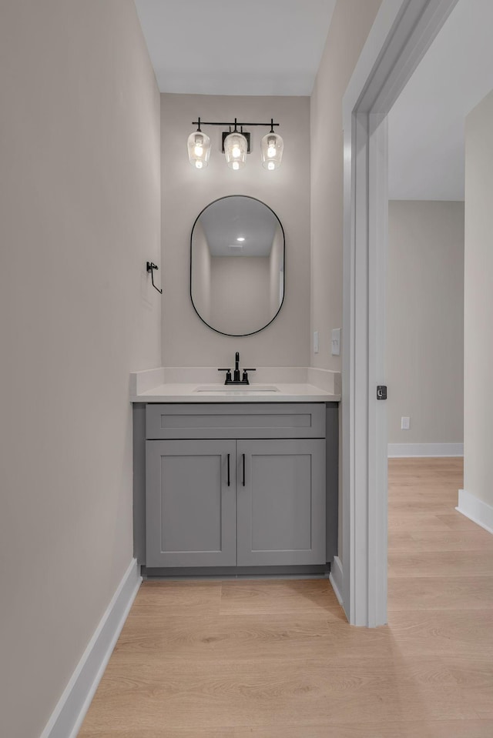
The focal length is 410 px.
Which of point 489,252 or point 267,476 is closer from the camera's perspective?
point 267,476

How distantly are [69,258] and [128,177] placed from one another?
0.82 meters

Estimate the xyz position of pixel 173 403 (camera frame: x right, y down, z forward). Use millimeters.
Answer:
(-335, 159, 1896)

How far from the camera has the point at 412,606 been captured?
1717mm

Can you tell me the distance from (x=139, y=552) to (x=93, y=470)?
747 mm

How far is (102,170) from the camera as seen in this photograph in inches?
57.4

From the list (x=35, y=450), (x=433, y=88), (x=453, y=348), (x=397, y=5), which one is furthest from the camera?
(x=453, y=348)

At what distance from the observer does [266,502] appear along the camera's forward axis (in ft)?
6.22

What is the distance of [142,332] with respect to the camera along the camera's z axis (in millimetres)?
2074

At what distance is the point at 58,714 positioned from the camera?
103 centimetres

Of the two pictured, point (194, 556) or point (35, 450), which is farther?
point (194, 556)

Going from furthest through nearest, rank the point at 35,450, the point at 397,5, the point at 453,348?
the point at 453,348 > the point at 397,5 > the point at 35,450

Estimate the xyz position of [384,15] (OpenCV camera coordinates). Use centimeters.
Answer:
(42, -107, 125)

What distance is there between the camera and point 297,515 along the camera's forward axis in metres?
1.89

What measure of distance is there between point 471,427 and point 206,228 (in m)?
2.18

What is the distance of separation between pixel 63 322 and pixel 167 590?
135 cm

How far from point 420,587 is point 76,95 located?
2.30 meters

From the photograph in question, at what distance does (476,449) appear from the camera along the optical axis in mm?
2703

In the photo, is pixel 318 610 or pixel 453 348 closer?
pixel 318 610

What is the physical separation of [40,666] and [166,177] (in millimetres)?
2435

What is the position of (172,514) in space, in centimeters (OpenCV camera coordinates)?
(-34, 67, 189)

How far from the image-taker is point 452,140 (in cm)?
315

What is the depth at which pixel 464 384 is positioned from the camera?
2840 millimetres
